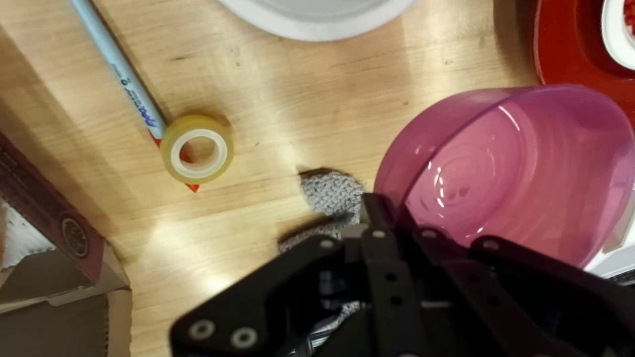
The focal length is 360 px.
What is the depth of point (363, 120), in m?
0.27
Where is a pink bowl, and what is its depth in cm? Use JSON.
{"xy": [508, 165], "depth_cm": 19.9}
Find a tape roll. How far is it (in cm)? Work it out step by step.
Location: (192, 127)
Endpoints: (163, 161), (229, 136)
Span in the image = sqrt((229 - 163)^2 + (161 - 136)^2) = 71 px
Actual span: about 4.4 cm
Distance = focal length * actual span / span in the image = 360 * 4.4 / 71 = 22.3 cm
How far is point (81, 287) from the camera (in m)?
0.26
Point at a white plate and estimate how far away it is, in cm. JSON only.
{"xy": [305, 20], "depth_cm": 20.8}
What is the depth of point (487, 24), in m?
0.24
